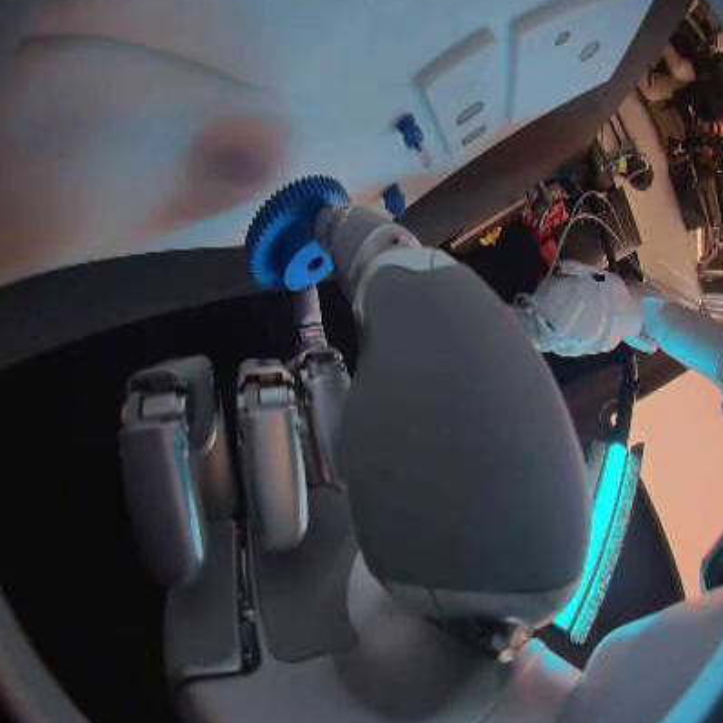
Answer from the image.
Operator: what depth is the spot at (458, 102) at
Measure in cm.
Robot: About 12.0cm from the camera.
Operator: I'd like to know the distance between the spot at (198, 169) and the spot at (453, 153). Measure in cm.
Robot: Estimated: 20.9cm.
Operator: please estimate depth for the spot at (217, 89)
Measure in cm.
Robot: 6.3cm or so.
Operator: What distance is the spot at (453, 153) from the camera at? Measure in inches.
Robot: I'd say 7.3in.
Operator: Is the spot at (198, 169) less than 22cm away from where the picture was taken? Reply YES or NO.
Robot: YES
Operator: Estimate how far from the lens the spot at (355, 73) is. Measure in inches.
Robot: 3.4in.
